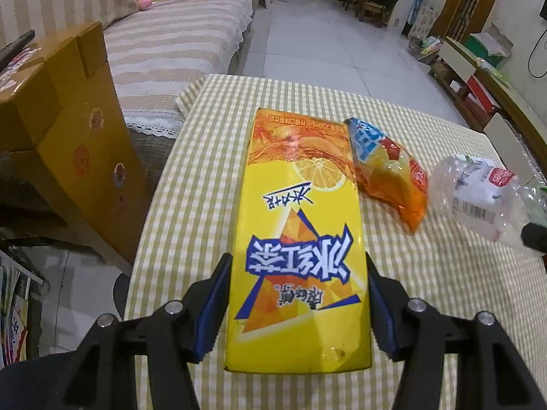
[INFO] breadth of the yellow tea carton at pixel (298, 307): 5 centimetres
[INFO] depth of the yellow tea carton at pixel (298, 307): 8 centimetres
